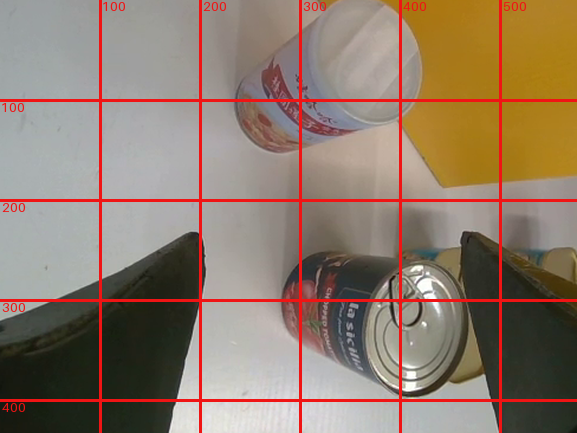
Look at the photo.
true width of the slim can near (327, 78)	61 mm.
